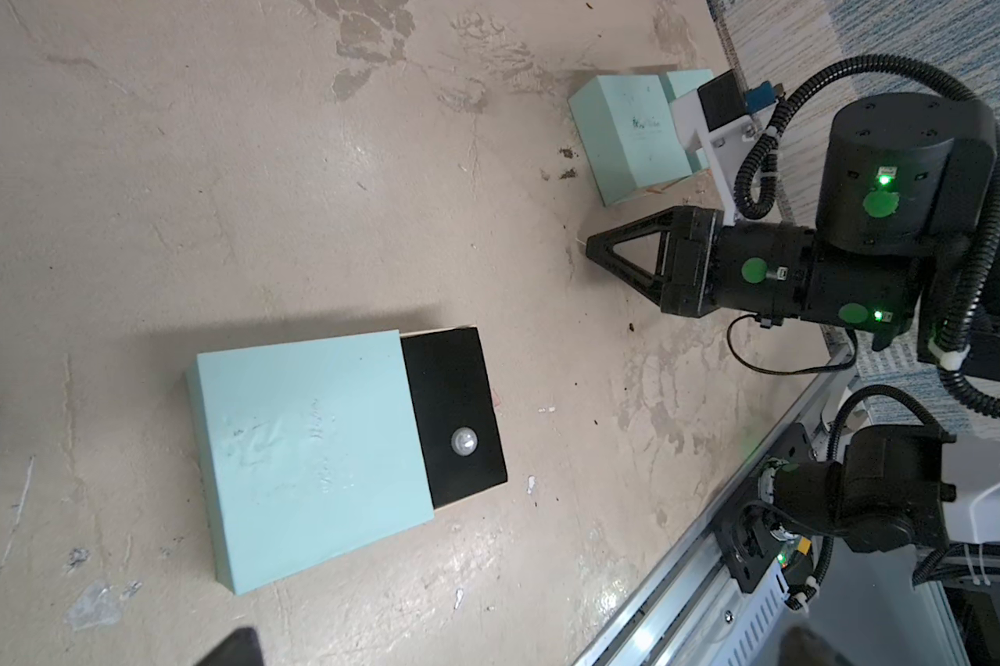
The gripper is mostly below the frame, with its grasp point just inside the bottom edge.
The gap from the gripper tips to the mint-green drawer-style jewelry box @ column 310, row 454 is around 16.1 centimetres.
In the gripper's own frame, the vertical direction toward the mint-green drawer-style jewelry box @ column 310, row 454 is down.
